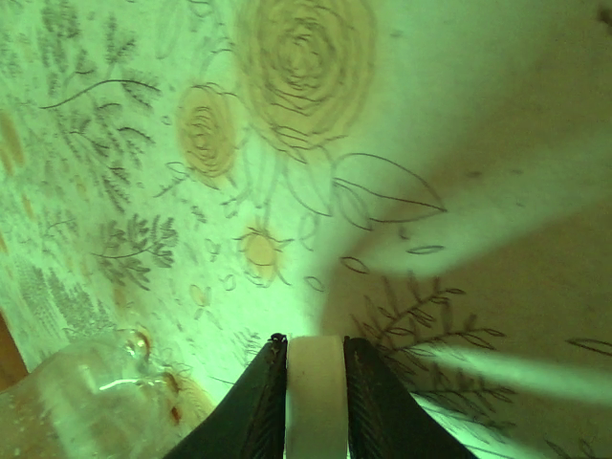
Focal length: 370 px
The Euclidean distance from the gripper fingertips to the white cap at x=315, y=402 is 2 cm.
